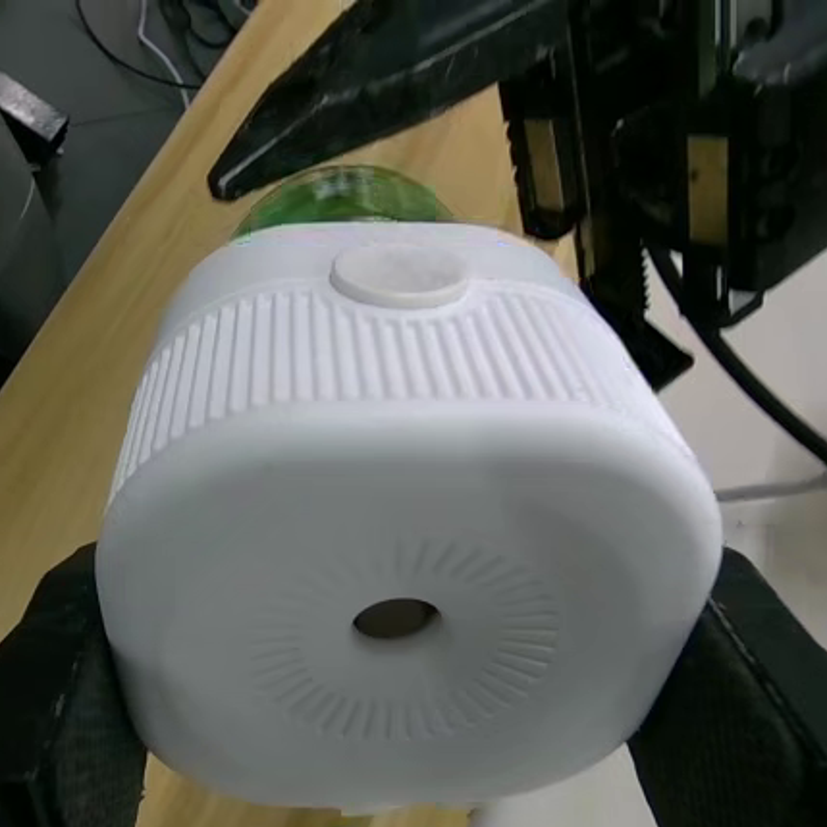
Width of the white heater greater than 0.04 meters? Format: JSON -> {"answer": true}
